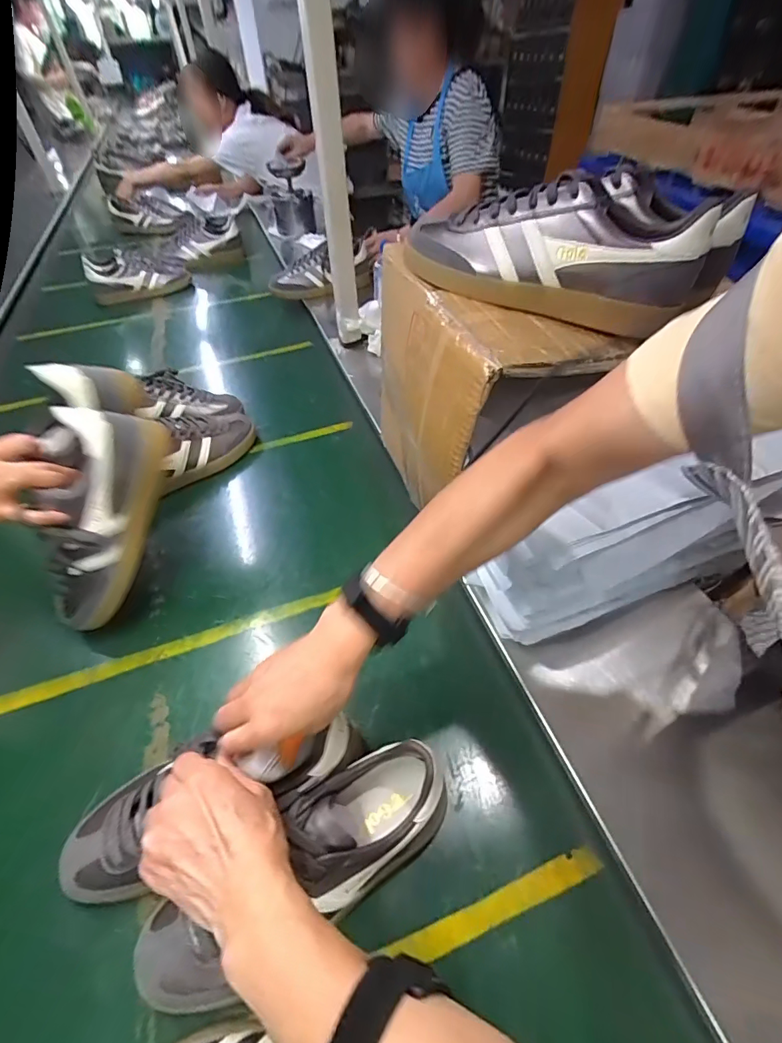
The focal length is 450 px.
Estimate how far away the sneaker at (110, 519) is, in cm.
51.9
